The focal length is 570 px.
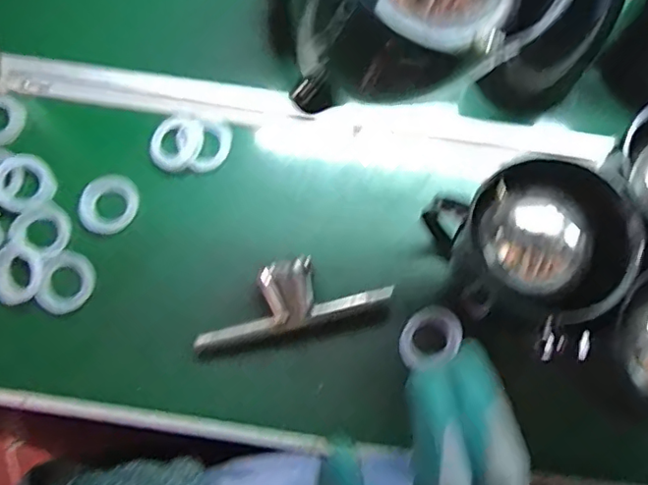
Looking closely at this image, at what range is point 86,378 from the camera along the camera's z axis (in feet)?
2.042

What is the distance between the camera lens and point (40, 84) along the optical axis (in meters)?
0.661

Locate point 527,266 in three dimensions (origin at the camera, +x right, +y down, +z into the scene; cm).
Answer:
(16.5, 1.9, 45.0)

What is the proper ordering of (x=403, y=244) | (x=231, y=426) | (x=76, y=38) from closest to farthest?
1. (x=231, y=426)
2. (x=403, y=244)
3. (x=76, y=38)

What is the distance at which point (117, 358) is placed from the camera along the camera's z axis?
2.055 ft

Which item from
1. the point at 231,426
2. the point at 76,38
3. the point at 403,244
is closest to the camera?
the point at 231,426

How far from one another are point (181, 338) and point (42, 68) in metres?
0.345

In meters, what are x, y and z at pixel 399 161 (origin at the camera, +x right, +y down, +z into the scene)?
(0.086, -0.092, 0.640)

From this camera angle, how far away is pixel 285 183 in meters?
0.646

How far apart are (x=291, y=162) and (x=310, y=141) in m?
0.031

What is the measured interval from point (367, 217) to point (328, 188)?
0.179 feet

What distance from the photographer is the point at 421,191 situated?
2.076 ft

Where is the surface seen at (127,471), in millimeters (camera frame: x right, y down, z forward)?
(-199, 233, 583)

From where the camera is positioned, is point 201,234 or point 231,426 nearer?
point 231,426

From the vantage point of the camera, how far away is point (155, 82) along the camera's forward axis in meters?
0.661

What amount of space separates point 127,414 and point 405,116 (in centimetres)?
43.4

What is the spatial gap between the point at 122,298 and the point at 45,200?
132 mm

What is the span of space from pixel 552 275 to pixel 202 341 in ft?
1.101

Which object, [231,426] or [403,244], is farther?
[403,244]

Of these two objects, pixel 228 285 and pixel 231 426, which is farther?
pixel 228 285

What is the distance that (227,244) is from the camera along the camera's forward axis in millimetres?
646

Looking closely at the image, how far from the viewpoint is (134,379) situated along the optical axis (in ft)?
2.042

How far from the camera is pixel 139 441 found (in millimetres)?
631
